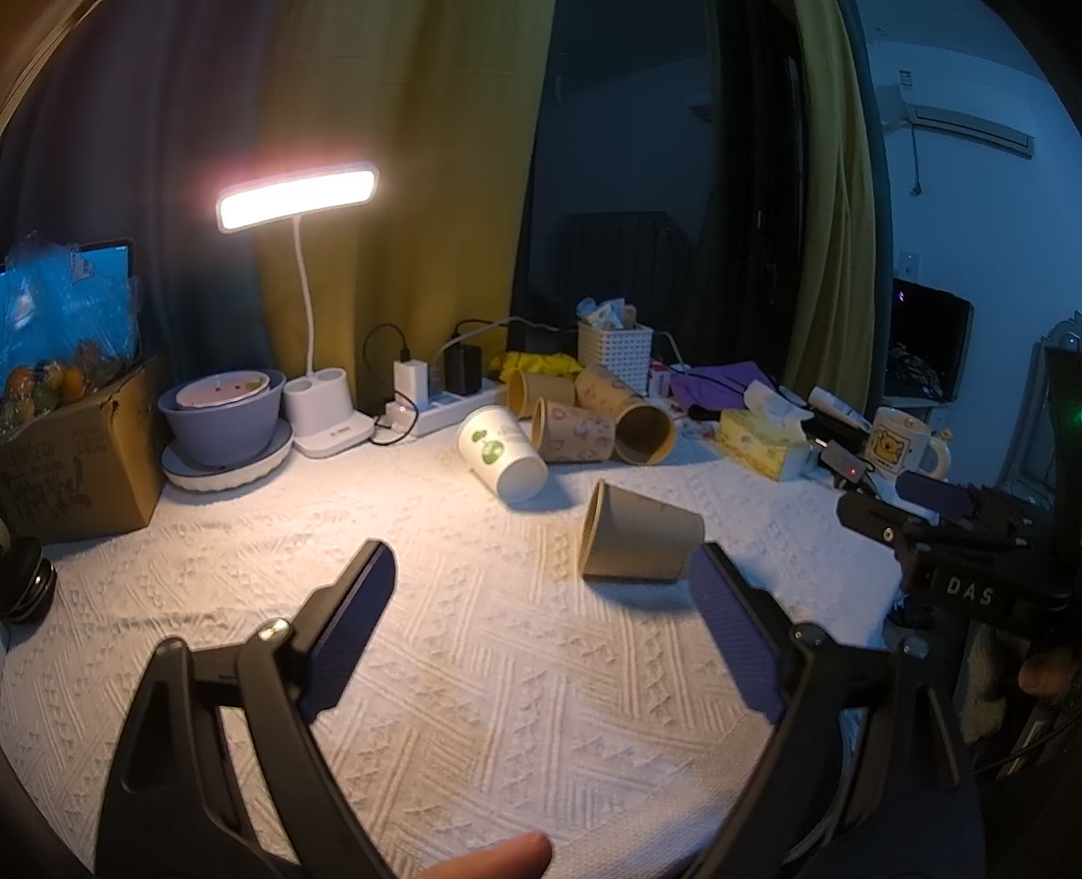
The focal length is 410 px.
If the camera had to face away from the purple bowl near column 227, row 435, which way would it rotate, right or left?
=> right
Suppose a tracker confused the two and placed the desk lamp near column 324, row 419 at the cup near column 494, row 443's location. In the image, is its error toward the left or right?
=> right
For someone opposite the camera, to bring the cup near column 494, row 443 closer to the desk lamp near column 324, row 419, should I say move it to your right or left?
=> right
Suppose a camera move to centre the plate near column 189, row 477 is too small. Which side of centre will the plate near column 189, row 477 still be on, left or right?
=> left
